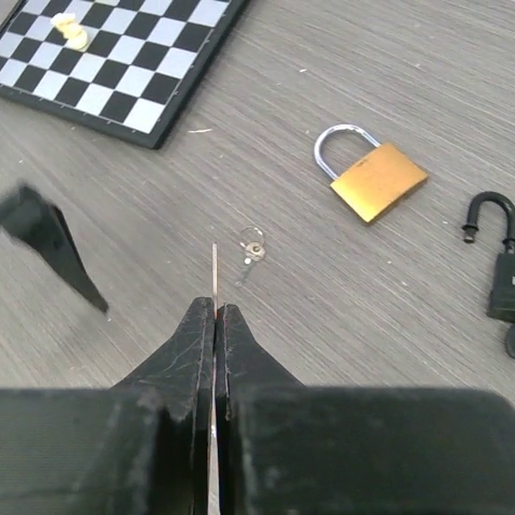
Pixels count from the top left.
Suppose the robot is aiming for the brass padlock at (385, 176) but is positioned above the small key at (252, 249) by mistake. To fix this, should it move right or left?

right

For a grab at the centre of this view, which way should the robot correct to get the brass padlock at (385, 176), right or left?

right

